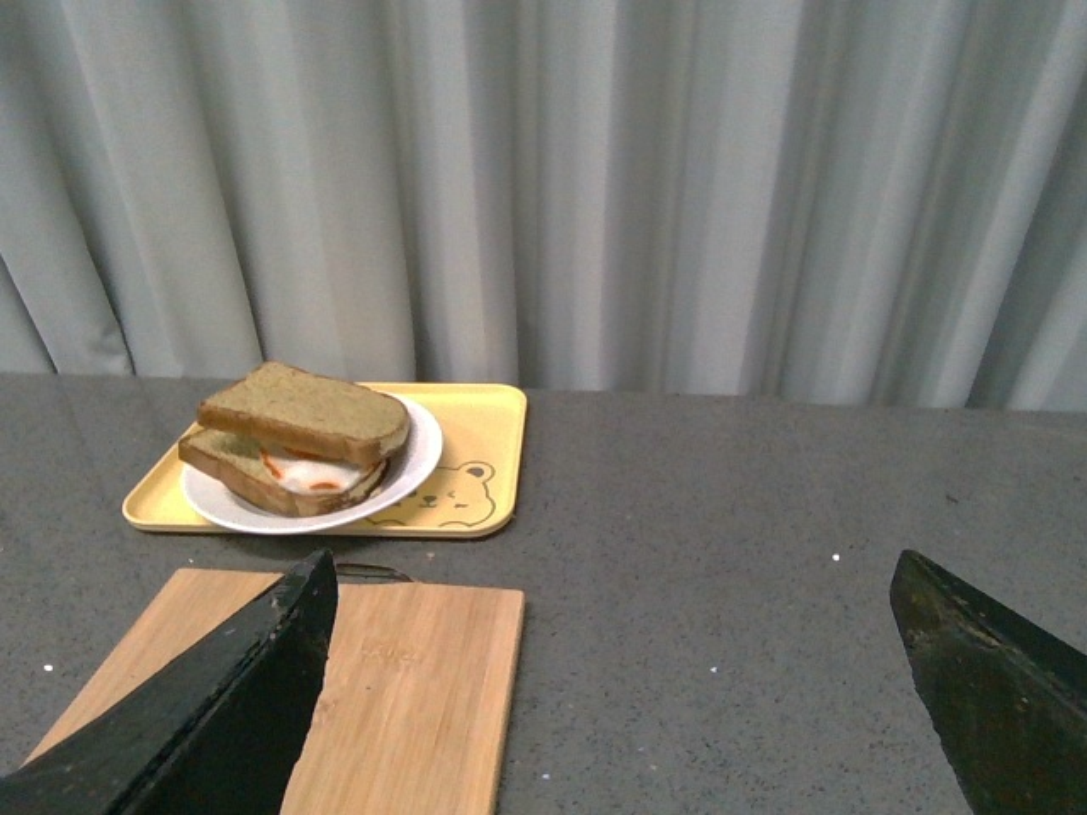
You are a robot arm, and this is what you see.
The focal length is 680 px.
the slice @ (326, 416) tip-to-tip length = 0.146 meters.
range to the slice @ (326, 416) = 0.514 meters.
